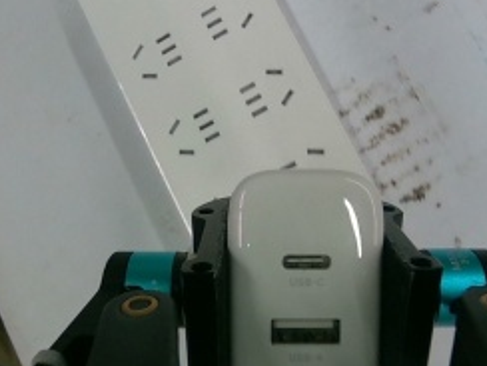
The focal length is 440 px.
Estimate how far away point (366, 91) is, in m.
0.222
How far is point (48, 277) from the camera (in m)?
0.247
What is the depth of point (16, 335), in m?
0.249
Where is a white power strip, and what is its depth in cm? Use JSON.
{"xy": [234, 117], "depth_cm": 20.3}
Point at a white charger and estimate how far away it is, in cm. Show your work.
Pixel: (304, 221)
Edges: (232, 299), (378, 299)
Size in pixels = 378 - 232 = 146 px
True size: about 2.9 cm
Depth = focal length * true size / size in pixels = 440 * 2.9 / 146 = 8.7 cm
